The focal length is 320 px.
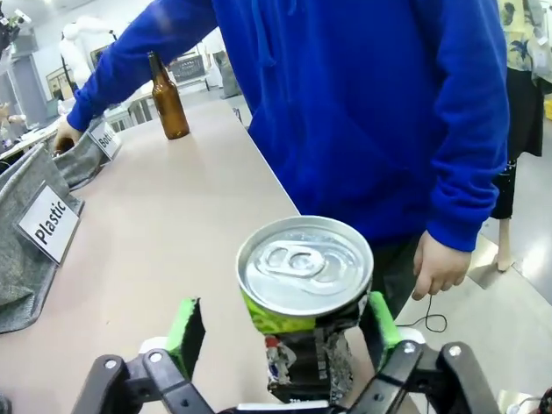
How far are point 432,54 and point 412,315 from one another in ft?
3.729

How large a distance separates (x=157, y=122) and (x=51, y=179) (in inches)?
17.77

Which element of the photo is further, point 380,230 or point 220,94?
point 220,94

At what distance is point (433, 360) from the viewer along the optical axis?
92mm

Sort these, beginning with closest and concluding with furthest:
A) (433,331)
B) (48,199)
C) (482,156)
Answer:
(482,156)
(48,199)
(433,331)

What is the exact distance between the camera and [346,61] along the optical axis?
1.101 feet

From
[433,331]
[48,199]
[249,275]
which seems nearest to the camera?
[249,275]

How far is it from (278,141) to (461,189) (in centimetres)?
29.5

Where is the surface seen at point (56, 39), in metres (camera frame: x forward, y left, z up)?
(3.885, 3.715, 2.887)

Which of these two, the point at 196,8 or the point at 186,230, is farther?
the point at 196,8

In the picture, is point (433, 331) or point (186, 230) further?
point (433, 331)

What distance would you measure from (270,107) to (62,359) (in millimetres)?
437

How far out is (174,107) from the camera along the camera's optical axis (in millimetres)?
605

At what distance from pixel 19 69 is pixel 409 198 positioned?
18.933 ft

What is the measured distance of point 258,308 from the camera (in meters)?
0.111

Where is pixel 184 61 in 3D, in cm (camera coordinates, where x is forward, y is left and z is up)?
(191.7, 61.4, 98.3)

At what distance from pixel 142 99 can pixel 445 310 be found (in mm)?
2074

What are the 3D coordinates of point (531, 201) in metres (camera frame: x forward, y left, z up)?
(1.574, -1.659, 0.050)

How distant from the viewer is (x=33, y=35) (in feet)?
11.886

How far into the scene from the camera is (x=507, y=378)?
80.7cm

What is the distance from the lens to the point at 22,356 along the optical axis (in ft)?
0.703

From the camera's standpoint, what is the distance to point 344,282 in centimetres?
11.1

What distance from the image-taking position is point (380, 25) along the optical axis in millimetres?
299
